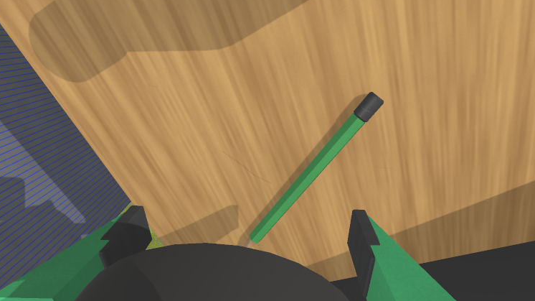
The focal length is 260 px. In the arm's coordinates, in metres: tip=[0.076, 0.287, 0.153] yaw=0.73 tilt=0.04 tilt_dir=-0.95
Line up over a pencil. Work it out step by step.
Pencil: at (317, 165)
Where the gripper would land: (260, 165)
Error right in the picture ≈ 0.036 m
Error up in the picture ≈ 0.006 m
Picture right, in the arm's axes = (cos(yaw), sin(yaw)) = (cos(0.73), sin(0.73)) = (0.745, 0.667)
Picture up, in the arm's axes = (-sin(yaw), cos(yaw)) = (-0.667, 0.745)
Move = error right * picture right + error up * picture up = 0.036 * (0.745, 0.667) + 0.006 * (-0.667, 0.745) = (0.023, 0.028) m
Goal = tip + move = (0.076, 0.287) + (0.023, 0.028) = (0.099, 0.315) m
Distance to move = sqrt(0.023^2 + 0.028^2) = 0.036 m
Lined up already (within 0.02 m)? 0.036 >= 0.02, so no
